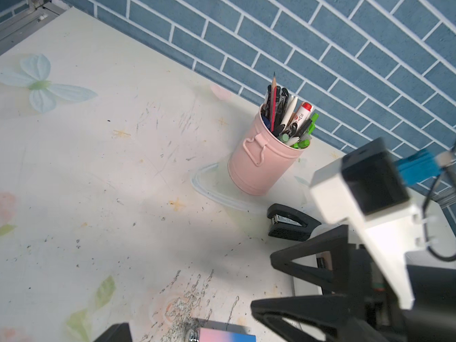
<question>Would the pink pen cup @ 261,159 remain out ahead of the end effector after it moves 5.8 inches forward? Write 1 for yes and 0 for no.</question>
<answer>1</answer>
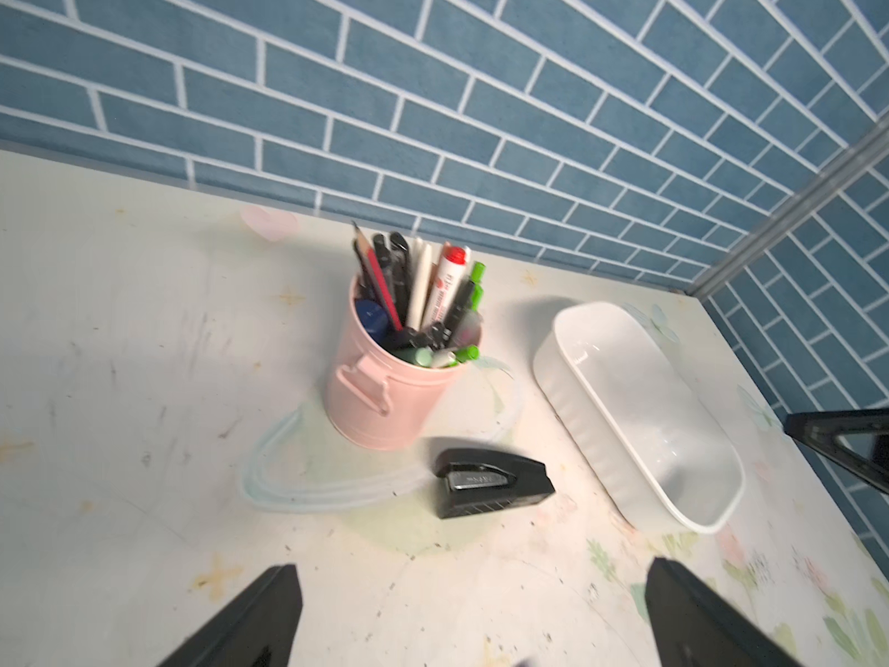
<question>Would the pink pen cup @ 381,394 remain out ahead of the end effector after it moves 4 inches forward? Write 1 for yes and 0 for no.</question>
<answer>1</answer>
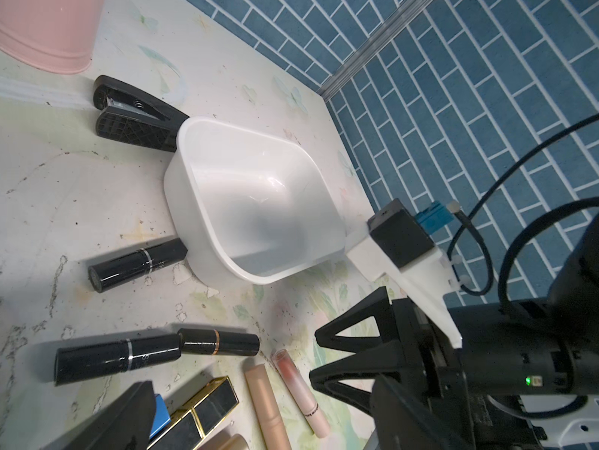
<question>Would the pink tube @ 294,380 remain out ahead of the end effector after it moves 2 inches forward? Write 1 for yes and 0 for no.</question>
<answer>1</answer>
